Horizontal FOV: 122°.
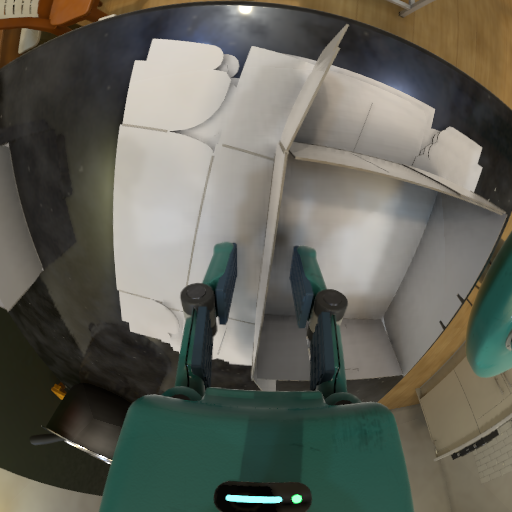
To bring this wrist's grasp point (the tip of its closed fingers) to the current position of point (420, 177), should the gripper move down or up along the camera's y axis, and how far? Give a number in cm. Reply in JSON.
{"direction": "up", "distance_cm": 5.0}

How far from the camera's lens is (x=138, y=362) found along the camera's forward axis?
280 mm

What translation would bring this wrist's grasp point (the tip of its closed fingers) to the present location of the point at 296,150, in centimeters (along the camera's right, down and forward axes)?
(1.2, -5.5, -4.3)

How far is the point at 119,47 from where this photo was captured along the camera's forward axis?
0.318 ft

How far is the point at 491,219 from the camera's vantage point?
0.09 m

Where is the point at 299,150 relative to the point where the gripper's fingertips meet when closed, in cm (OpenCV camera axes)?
(1.4, -5.5, -4.2)

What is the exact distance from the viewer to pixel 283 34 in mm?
97

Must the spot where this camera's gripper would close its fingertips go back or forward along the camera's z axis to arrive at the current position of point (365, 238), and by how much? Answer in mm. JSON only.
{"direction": "forward", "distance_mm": 27}

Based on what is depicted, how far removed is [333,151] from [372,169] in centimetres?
4.1

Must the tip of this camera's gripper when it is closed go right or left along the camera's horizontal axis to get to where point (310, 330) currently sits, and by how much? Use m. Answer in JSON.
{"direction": "right", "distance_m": 0.021}

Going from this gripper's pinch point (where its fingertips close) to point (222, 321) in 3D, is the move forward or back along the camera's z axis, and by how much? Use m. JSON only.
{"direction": "back", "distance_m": 0.020}

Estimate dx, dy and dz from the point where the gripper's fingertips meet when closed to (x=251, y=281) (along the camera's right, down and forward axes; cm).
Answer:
(-0.8, 0.9, 5.2)

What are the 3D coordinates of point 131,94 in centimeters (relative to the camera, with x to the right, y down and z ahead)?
(-7.6, -9.9, 11.0)

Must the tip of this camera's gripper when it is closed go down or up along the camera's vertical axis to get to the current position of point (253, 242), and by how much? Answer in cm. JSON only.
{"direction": "up", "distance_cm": 2.0}

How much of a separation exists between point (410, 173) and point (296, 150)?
0.06 m

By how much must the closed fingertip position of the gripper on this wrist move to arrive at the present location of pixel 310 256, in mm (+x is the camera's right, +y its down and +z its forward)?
(26, -10, -5)

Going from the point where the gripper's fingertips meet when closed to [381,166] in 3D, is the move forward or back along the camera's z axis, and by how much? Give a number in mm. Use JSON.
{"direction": "back", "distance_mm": 40}

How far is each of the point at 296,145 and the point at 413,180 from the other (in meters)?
0.06

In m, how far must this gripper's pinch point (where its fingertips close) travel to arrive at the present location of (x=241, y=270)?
0.05

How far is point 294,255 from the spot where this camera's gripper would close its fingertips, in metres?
0.02
